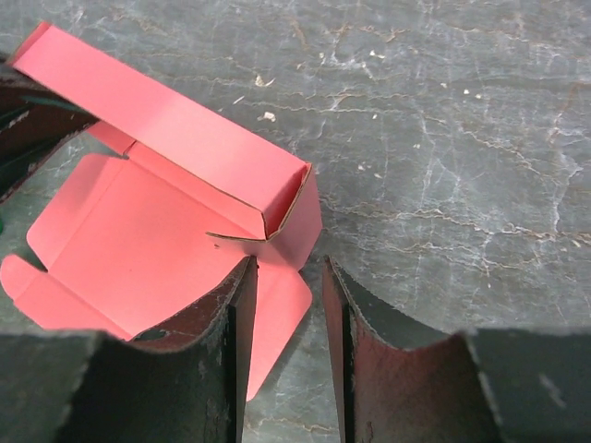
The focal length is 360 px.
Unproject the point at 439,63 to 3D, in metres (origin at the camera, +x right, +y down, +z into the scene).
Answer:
(0.087, -0.096, 0.216)

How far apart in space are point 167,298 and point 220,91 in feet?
0.425

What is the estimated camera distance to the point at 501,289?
18.7 centimetres

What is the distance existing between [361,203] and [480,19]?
5.41 inches

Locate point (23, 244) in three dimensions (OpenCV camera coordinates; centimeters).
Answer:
(-16.7, 1.4, 22.0)

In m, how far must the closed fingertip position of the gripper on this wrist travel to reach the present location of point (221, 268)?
0.058

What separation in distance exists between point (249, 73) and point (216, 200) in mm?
88

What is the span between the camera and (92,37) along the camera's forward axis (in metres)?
0.246

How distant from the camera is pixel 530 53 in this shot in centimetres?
21.1

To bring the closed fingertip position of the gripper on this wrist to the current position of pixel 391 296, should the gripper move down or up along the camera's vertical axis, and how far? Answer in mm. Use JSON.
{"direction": "down", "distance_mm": 22}

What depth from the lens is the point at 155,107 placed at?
12.8cm

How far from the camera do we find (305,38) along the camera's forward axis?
229mm

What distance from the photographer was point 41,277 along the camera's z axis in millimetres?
201

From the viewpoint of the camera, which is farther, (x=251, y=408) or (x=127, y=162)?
(x=127, y=162)

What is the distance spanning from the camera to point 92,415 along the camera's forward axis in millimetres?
37

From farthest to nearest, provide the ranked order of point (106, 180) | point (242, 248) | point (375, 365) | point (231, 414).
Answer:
point (106, 180), point (242, 248), point (231, 414), point (375, 365)

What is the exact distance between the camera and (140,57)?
23.9 cm

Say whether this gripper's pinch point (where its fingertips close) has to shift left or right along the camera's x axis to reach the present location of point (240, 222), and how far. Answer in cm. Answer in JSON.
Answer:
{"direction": "left", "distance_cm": 2.7}

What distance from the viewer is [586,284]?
0.183m

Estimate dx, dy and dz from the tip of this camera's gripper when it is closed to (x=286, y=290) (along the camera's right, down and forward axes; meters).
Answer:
(-0.001, 0.017, 0.037)

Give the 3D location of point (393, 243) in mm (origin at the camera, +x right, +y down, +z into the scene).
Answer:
(55, 12, 197)

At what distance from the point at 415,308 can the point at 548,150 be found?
0.380 ft

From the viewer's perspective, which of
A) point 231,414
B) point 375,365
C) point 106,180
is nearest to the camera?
point 375,365

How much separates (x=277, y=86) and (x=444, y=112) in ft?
0.332

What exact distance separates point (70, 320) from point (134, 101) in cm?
13.2

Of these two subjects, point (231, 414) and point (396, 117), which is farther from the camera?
point (396, 117)
